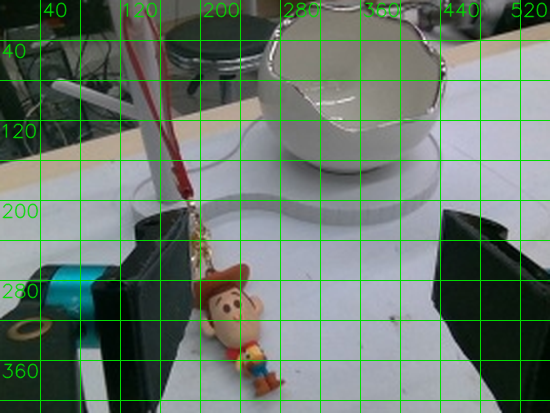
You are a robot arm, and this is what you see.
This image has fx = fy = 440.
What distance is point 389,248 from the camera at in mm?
About 297 millimetres
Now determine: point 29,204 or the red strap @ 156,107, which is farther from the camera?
Point 29,204
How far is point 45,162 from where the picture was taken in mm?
About 415 millimetres
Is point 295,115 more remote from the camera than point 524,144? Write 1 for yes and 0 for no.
0
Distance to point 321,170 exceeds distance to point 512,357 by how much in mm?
About 271 millimetres
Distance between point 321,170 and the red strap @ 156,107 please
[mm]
About 141 millimetres
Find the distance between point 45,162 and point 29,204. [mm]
About 92 millimetres
